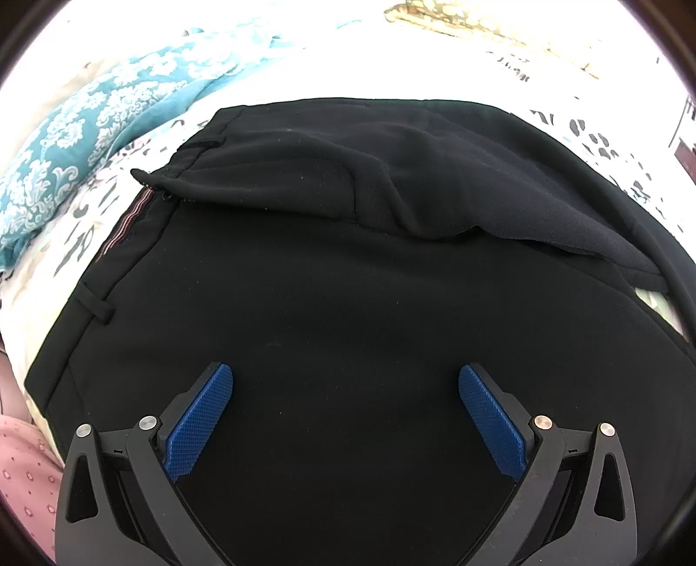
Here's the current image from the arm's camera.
Range to the striped lining strip at 125,222?
156 mm.
Tell me how far it is between the striped lining strip at 125,222 and point 335,395.
203 mm.
Measure the straight-line distance from point 147,393 to point 537,156.
294 mm.
